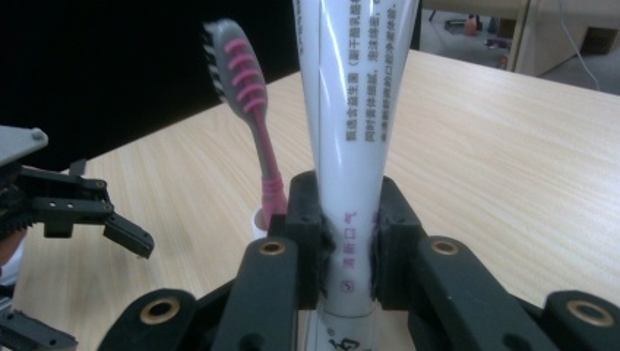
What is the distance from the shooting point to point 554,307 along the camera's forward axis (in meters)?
0.055

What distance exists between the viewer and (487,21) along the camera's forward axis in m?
2.333

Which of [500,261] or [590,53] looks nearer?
[500,261]

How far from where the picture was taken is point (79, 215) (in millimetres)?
238

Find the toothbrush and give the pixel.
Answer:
(252,125)

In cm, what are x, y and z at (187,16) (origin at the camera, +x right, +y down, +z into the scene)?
(-21.0, -27.3, 54.5)

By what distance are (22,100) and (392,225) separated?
23.88 inches

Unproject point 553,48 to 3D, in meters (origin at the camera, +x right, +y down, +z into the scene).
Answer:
(1.242, -0.643, 1.605)

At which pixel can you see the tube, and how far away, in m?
(351,132), 0.075 m

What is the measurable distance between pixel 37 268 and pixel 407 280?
0.363m

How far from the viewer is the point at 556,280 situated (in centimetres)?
20.2

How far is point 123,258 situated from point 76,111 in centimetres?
35.4

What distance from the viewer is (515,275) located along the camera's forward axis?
20.8cm

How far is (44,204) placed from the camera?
8.90 inches

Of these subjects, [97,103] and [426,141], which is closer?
[426,141]

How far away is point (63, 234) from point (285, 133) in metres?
0.243

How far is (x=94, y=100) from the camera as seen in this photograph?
518 mm

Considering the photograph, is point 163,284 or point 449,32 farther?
point 449,32

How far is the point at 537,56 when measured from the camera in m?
1.569
